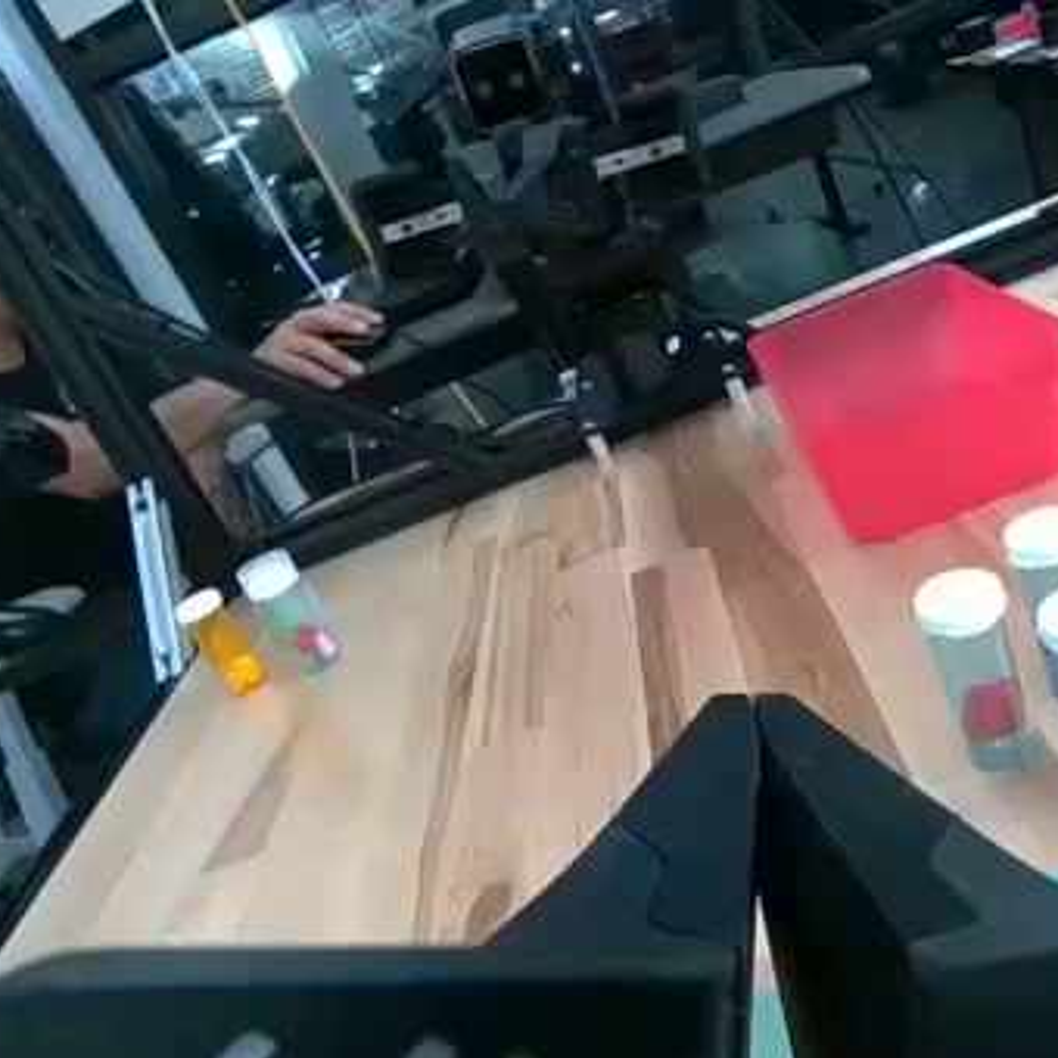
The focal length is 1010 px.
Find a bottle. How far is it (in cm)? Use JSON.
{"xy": [206, 620], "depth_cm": 57.8}
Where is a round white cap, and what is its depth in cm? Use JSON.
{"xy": [963, 595], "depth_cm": 30.0}
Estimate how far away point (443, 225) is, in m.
0.566
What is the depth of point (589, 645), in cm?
49.1
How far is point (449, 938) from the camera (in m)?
0.346
